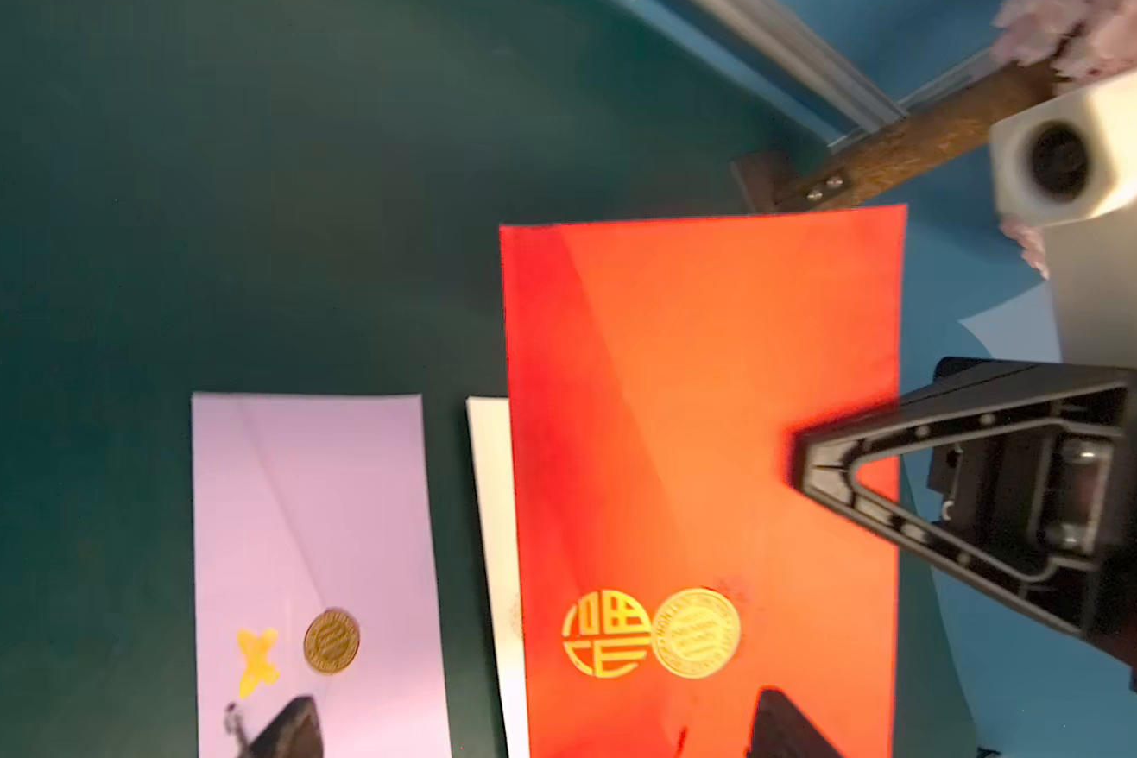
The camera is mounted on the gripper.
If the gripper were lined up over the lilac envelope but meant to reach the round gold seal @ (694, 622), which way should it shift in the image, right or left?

right

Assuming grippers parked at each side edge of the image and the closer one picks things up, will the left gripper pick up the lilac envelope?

yes

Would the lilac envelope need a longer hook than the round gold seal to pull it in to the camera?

yes

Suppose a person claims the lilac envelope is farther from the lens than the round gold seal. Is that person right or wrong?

right

